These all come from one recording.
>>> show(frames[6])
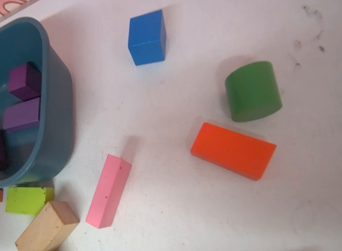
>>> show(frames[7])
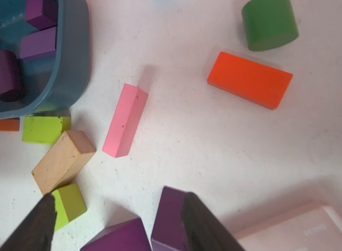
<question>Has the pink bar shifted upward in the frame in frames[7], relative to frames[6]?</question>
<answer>yes</answer>
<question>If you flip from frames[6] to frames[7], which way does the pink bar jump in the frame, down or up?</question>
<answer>up</answer>
